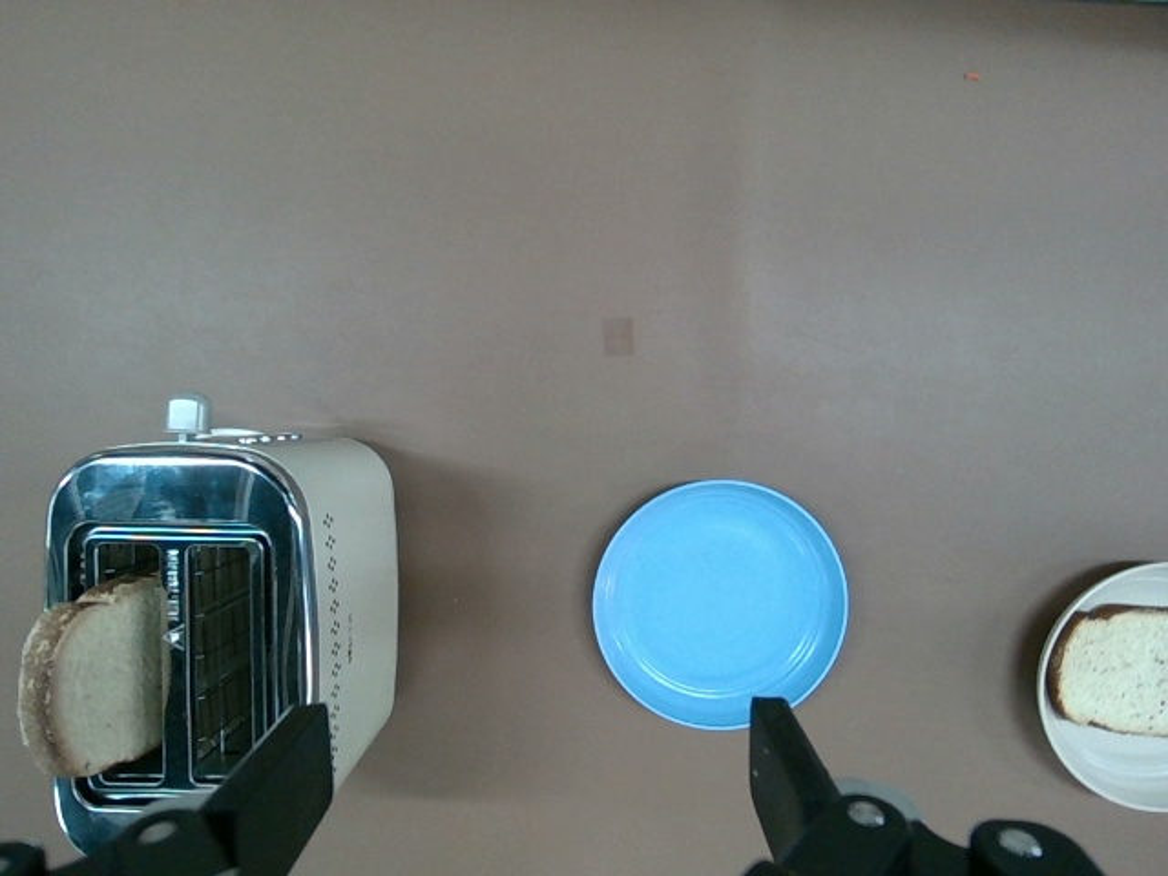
the slice at (95, 661) width (real): 76 mm
the slice at (95, 661) depth from viewpoint: 377 mm
farther item, the toaster vs the blue plate: the blue plate
point-to-point distance the slice at (95, 661)–the blue plate at (719, 597): 417 mm
